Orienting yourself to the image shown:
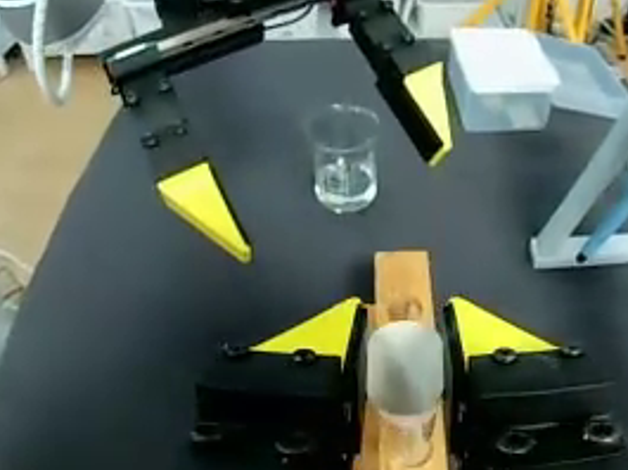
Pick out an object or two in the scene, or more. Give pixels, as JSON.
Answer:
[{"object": "glass beaker", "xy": [344, 160]}]

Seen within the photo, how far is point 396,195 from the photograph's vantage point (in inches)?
19.01

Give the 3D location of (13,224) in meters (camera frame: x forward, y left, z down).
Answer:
(1.561, 1.079, 0.025)

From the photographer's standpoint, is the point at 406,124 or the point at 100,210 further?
the point at 100,210

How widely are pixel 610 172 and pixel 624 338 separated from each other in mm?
143

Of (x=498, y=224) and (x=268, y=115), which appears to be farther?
(x=268, y=115)

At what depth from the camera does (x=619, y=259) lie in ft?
1.286

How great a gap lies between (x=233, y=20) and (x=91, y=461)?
1.091ft

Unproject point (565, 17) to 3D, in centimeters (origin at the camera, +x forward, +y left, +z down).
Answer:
(154.7, -91.9, -78.1)

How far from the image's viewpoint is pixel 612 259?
1.290 feet

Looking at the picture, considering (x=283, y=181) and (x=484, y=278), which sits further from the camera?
(x=283, y=181)

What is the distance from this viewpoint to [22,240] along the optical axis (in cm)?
150.9

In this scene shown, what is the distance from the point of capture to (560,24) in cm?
176.7

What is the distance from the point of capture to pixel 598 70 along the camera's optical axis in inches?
21.33

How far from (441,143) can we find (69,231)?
0.424 meters

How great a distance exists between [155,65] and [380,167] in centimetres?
34.5

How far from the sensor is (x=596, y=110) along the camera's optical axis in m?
0.499

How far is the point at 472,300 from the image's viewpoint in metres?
0.399
